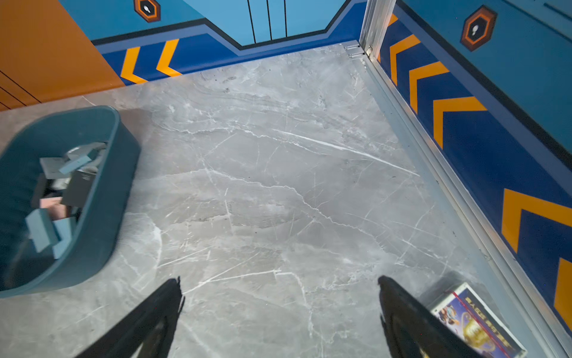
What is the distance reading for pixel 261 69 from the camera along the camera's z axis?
43.3cm

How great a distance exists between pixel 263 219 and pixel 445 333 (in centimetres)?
22.4

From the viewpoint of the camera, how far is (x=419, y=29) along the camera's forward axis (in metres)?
0.354

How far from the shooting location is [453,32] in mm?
298

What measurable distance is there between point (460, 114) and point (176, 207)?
0.450 m

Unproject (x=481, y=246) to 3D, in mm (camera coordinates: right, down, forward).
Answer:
(249, 82, 246)

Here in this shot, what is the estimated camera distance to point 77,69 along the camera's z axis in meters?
0.436

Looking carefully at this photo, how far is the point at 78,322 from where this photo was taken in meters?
0.232

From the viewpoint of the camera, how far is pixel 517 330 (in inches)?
7.93

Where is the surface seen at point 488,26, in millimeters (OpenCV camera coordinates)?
(265, -174, 253)

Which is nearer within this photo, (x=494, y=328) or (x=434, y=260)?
(x=494, y=328)

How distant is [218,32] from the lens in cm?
42.8

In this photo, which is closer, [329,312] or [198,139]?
[329,312]

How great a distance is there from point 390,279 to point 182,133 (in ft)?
1.216

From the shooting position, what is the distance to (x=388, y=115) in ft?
1.134

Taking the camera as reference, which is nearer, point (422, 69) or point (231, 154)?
point (231, 154)

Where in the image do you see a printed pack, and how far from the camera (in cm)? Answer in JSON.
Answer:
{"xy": [476, 325], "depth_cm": 18.6}

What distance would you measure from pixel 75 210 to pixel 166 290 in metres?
0.305
